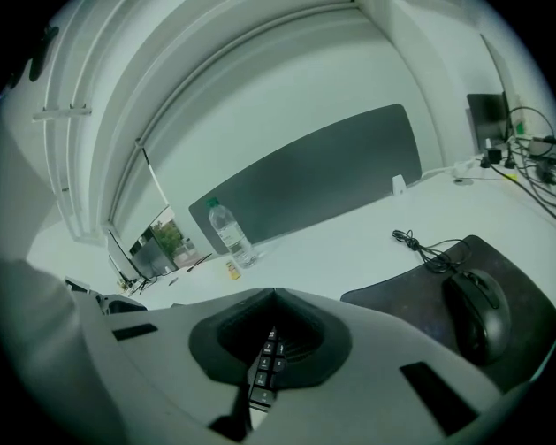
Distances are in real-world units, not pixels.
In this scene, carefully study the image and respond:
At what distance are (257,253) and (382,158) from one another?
0.47m

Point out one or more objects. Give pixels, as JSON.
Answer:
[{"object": "mouse", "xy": [477, 315]}]

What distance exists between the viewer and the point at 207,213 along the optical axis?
450 millimetres

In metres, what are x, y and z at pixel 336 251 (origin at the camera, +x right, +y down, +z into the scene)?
(0.123, 0.061, 0.265)

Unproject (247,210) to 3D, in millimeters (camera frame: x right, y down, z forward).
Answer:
(-96, -40, 422)

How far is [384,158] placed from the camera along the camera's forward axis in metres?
0.29

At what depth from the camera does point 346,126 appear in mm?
281

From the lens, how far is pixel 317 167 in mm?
338

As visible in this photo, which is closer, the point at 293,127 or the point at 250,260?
the point at 250,260

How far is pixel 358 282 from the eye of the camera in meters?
0.18

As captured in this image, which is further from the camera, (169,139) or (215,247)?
(169,139)

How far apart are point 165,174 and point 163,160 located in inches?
4.03

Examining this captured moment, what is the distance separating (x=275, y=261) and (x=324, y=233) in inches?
6.01

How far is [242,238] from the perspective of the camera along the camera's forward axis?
1.186ft

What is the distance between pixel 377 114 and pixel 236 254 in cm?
54.6

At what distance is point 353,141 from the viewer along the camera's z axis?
29.2 cm

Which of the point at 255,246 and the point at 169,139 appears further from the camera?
the point at 169,139

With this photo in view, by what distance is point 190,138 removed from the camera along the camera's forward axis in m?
0.64
